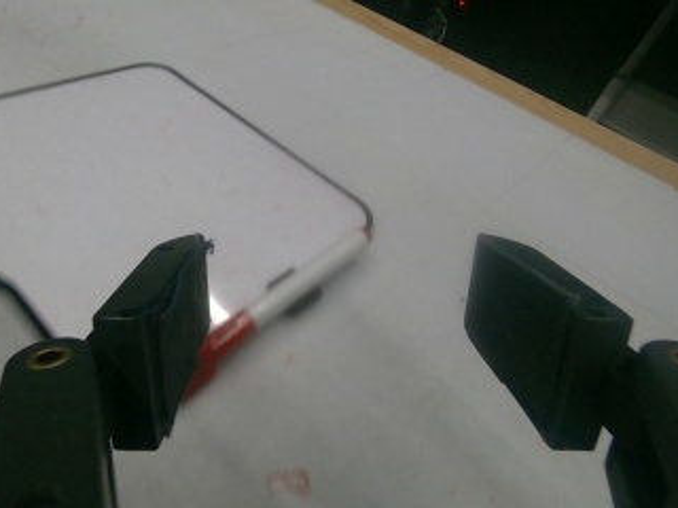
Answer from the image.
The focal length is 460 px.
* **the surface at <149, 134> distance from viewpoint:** 10.1 inches
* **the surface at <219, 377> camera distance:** 6.6 inches
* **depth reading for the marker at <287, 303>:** 7.7 inches
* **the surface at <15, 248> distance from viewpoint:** 7.1 inches
